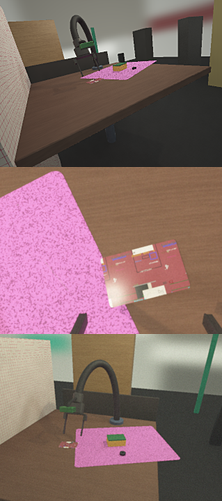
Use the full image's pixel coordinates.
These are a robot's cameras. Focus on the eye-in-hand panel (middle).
How far forward until the jaws are level with the card? (in cm)
4.8
In the wrist camera, up or down from the end effector centerline, how far is the card? (in cm)
up 1.5
